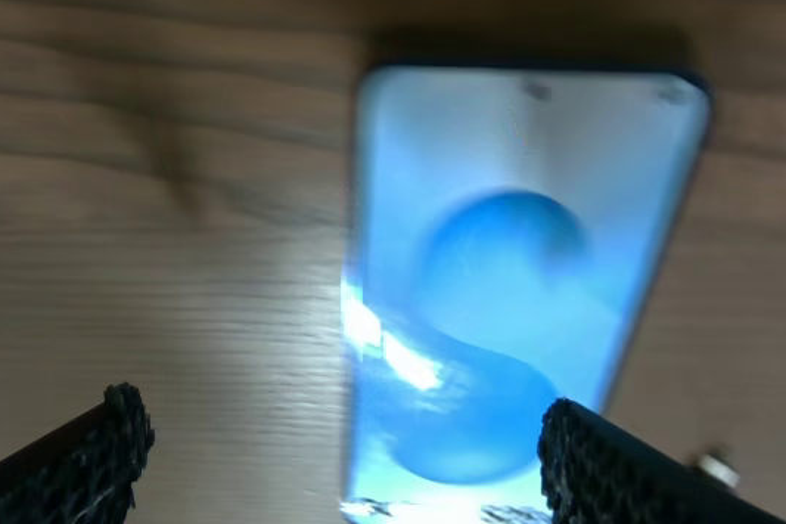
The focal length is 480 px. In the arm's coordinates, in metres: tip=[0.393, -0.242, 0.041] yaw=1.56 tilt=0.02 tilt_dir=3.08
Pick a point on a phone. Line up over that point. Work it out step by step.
Phone: at (524, 163)
Going straight down, the gripper lands at: (339, 310)
Gap right in the image ≈ 0.041 m
Gap up in the image ≈ 0.045 m
Image right, in the arm's axes = (cos(yaw), sin(yaw)) = (cos(1.56), sin(1.56)) = (0.011, 1.000)
Image up, in the arm's axes = (-sin(yaw), cos(yaw)) = (-1.000, 0.011)
Move = gap right × image right + gap up × image up = 0.041 × (0.011, 1.000) + 0.045 × (-1.000, 0.011) = (-0.045, 0.041) m
New position = tip + move = (0.393, -0.242) + (-0.045, 0.041) = (0.348, -0.201) m
Distance to move = √((-0.045)² + 0.041²) = 0.061 m
Lined up to begin with (within 0.02 m)? 0.061 ≥ 0.02, so no
